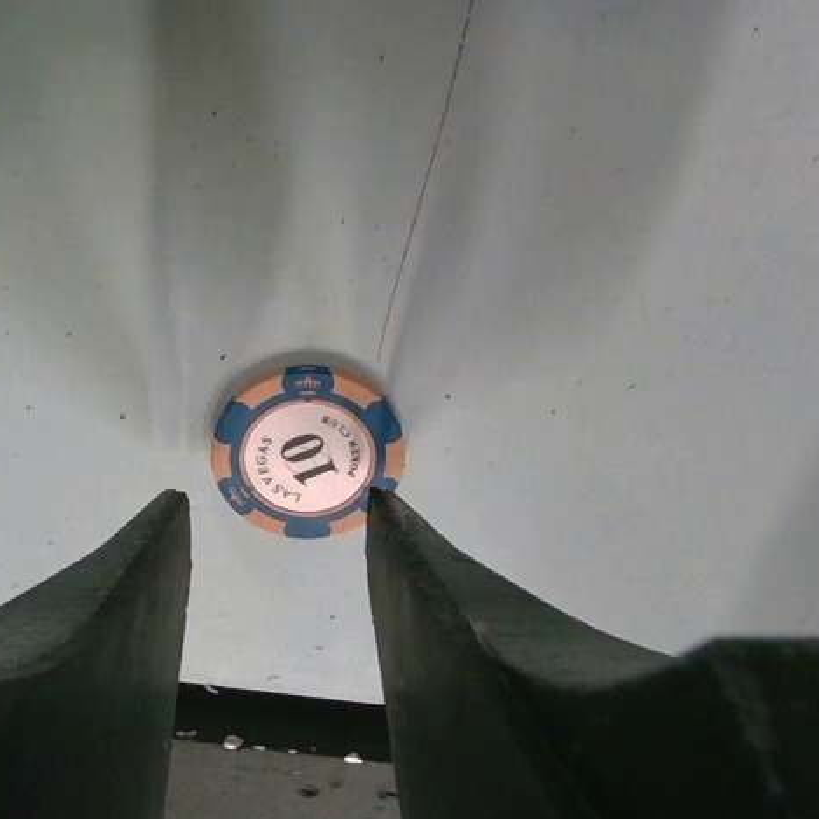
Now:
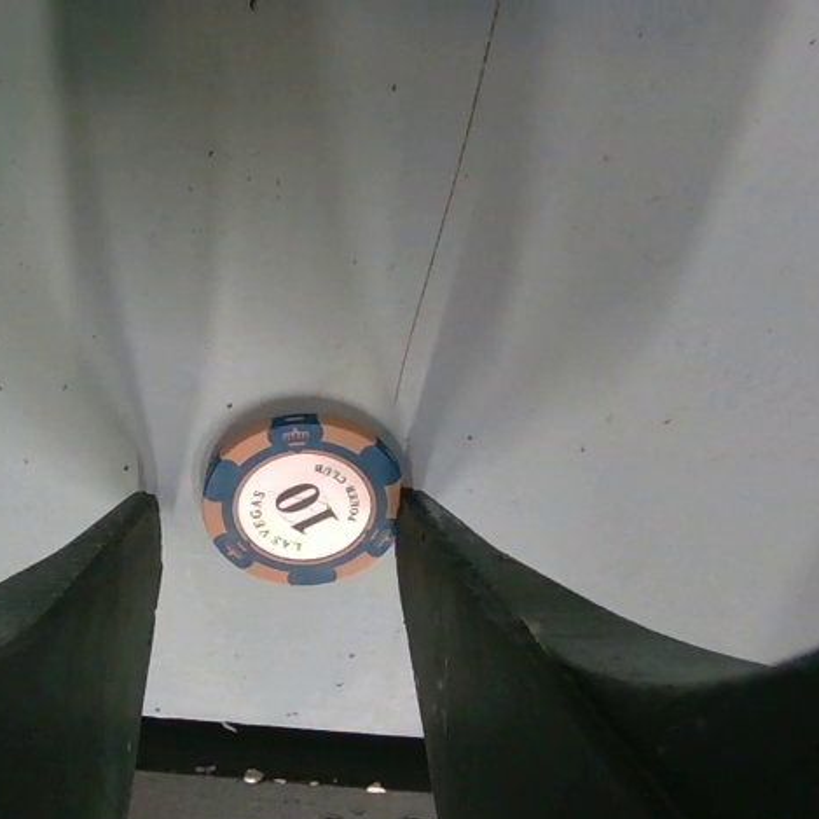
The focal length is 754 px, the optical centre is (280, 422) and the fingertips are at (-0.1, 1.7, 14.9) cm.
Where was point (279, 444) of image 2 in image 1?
[291, 391]
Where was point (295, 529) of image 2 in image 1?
[297, 480]
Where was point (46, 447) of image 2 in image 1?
[48, 395]
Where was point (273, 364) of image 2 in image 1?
[265, 318]
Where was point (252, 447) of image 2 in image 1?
[265, 392]
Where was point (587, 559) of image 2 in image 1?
[560, 522]
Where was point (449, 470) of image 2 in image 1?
[430, 429]
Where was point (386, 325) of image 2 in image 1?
[372, 283]
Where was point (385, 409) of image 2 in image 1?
[375, 366]
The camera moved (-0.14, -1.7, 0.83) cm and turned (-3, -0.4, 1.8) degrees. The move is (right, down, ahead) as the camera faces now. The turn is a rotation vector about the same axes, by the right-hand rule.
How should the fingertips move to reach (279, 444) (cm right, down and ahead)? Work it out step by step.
In image 1: (291, 391)
Lens distortion: small
With the camera's turn undone = (291, 391) rotated by (3, 0.4, -1.8) degrees = (295, 351)
Disparity in y = 351 - 444 = -93 px
Pixels from centre = 351 - 422 = -71 px
Depth = (focal length * move down - pixels from centre * move ahead) / disparity = (754 * (-1.7) - (-71) * 0.83) / (-93) = (-1281.8 - (-58.93)) / (-93) = -1222.87 / (-93) = 13.1 cm
Right of the camera = (x - centre x) * depth / focal length = (279 - 280) * 13.1 / 754 = 0.0 cm
Down from the camera = (y - centre y) * depth / focal length = (444 - 422) * 13.1 / 754 = 0.4 cm
From the fingertips = (right, down, depth) - fingertips = (0.0, 0.4, 13.1) - (-0.1, 1.7, 14.9) = (0.1, -1.3, -1.8) cm
Between the fingers? no
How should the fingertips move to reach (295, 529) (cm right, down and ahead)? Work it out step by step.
In image 1: (297, 480)
Lens distortion: small
With the camera's turn undone = (297, 480) rotated by (3, 0.4, -1.8) degrees = (303, 440)
Disparity in y = 440 - 529 = -89 px
Pixels from centre = 440 - 422 = 18 px
Depth = (focal length * move down - pixels from centre * move ahead) / disparity = (754 * (-1.7) - 18 * 0.83) / (-89) = (-1281.8 - 14.94) / (-89) = -1296.74 / (-89) = 14.6 cm
Right of the camera = (x - centre x) * depth / focal length = (295 - 280) * 14.6 / 754 = 0.3 cm
Down from the camera = (y - centre y) * depth / focal length = (529 - 422) * 14.6 / 754 = 2.1 cm
From the fingertips = (right, down, depth) - fingertips = (0.3, 2.1, 14.6) - (-0.1, 1.7, 14.9) = (0.4, 0.4, -0.3) cm
Between the fingers? yes
